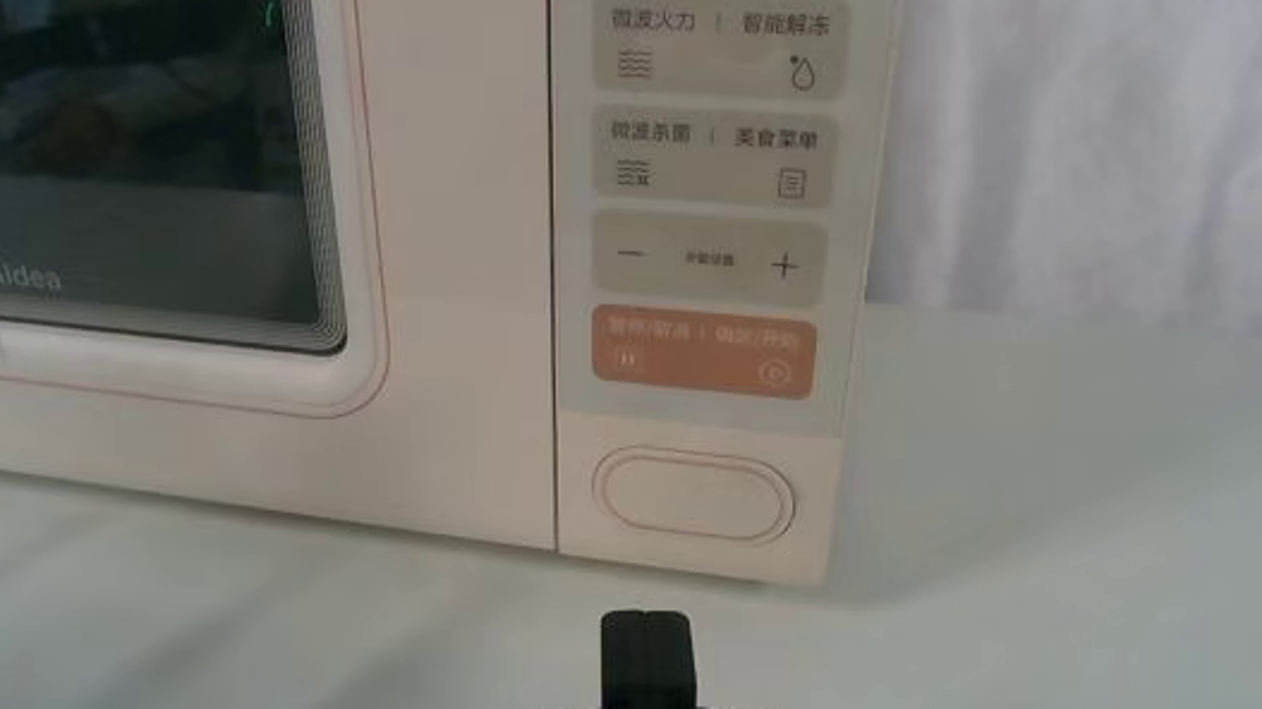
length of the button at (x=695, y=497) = 56 mm
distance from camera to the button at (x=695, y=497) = 269 mm
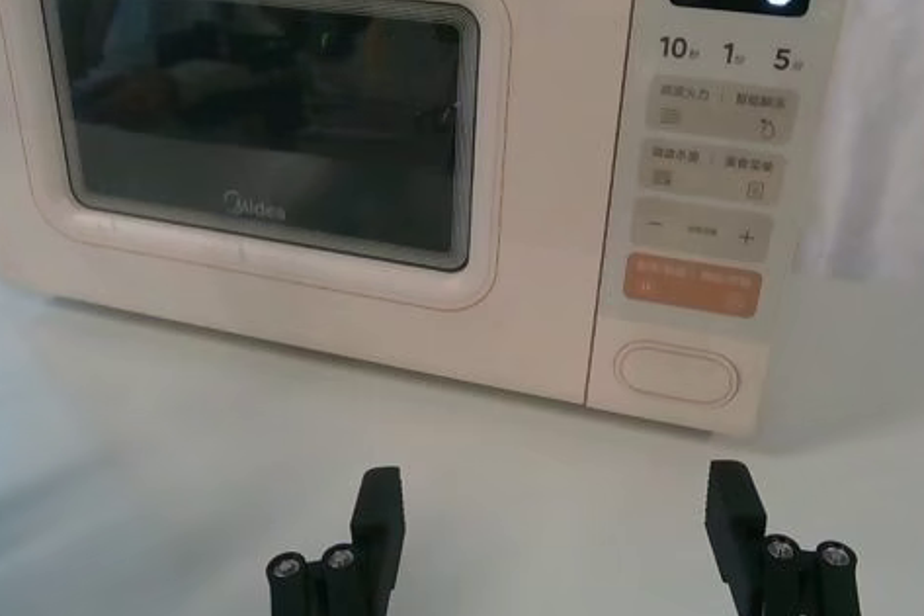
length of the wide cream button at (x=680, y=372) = 58 mm
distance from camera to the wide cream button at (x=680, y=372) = 357 mm
